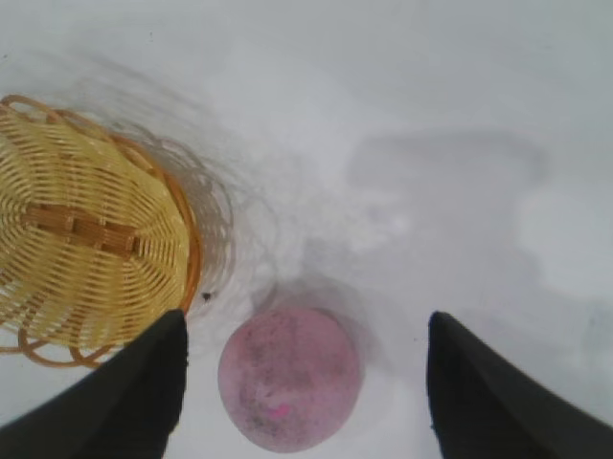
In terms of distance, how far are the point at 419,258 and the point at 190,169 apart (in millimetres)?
125

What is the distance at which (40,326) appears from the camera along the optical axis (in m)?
0.25

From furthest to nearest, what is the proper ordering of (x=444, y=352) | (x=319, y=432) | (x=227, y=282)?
(x=227, y=282) → (x=319, y=432) → (x=444, y=352)

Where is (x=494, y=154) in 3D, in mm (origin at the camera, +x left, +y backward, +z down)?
(-83, -220, -29)

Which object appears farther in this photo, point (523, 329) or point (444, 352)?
point (523, 329)

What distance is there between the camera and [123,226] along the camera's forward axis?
10.03 inches

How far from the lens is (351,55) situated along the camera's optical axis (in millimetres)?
237

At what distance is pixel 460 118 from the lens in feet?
0.73

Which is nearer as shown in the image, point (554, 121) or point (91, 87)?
point (554, 121)

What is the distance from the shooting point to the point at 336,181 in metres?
0.24

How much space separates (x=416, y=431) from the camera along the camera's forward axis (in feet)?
0.76

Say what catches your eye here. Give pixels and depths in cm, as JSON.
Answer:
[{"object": "peach", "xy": [289, 378], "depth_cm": 19.9}, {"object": "basket", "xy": [91, 240], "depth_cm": 26.3}]

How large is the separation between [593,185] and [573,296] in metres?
0.05

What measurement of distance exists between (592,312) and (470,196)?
2.75 inches

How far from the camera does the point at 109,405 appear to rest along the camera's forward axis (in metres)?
0.08

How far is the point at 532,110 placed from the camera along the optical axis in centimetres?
21.7

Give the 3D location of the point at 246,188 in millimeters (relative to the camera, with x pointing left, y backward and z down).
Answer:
(32, -250, -16)

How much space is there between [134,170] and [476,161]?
15.7 cm
